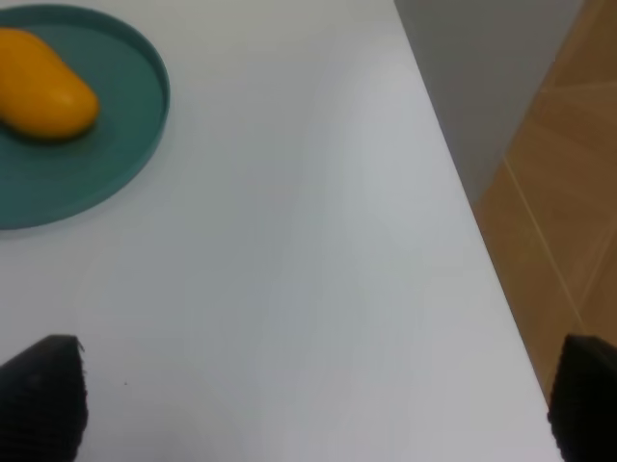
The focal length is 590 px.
(1) distance camera point [135, 55]
Report lengths in millimeters. Number only.
Solution: 520
(2) Which one is less deep in the scene, point [596, 120] or point [170, 80]?
Solution: point [170, 80]
(3) Guess how far point [280, 272] is from the lens. Report lengths in millimeters. Number only.
Solution: 428
